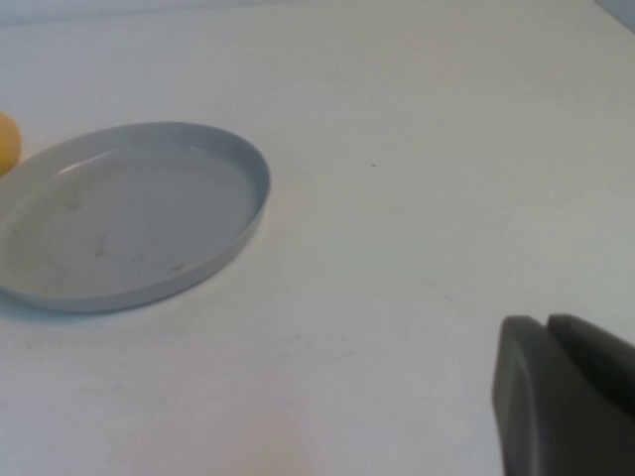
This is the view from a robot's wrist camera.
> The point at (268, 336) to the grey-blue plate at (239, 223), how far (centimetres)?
Roughly 9 cm
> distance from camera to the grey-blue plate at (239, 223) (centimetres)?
Roughly 38 cm
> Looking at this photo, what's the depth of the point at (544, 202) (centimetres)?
Roughly 39 cm
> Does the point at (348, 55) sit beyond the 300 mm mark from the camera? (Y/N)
Y
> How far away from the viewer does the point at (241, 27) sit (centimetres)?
Roughly 67 cm
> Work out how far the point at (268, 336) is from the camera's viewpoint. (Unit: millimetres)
Roughly 313 mm
